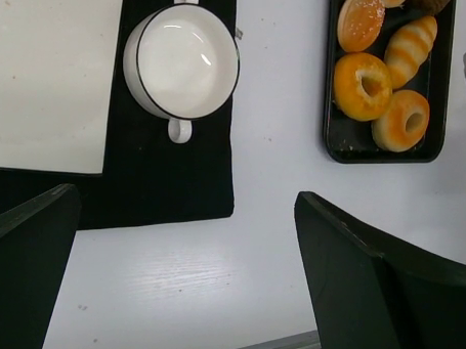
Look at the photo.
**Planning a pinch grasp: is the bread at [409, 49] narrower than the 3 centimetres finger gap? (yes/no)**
No.

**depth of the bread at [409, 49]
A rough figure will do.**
0.55 metres.

